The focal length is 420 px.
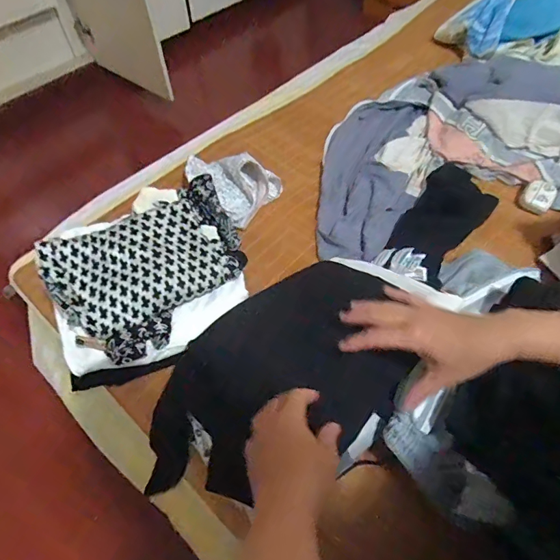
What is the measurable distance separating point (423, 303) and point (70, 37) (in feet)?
6.127

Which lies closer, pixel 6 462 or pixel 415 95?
pixel 415 95

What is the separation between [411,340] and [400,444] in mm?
126

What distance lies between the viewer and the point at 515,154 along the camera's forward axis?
0.764 m

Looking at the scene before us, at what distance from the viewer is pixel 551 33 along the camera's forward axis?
3.015 ft

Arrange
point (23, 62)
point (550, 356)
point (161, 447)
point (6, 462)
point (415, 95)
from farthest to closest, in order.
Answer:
point (23, 62) → point (6, 462) → point (415, 95) → point (161, 447) → point (550, 356)

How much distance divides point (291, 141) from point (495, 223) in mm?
418

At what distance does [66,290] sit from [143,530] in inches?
33.94

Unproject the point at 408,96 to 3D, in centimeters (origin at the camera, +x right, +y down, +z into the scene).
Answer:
(27.7, -39.6, 90.4)

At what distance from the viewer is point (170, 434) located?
21.65 inches

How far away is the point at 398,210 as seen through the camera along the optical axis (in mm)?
720

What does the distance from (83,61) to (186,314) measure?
1.645m

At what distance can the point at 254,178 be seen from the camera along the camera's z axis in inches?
29.65

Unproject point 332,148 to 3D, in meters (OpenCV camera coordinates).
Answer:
(0.104, -0.260, 0.828)

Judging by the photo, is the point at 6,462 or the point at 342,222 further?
the point at 6,462

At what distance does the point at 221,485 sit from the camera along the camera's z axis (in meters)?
0.468

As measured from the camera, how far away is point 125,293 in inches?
20.82

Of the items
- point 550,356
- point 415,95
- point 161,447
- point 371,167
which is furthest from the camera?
point 415,95

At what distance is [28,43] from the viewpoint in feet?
5.421

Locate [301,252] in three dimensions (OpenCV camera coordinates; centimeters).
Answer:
(3.6, -4.5, 69.4)

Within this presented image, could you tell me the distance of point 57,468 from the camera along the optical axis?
3.757 ft

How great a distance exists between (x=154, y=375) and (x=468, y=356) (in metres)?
0.398

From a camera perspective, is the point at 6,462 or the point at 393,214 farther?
the point at 6,462
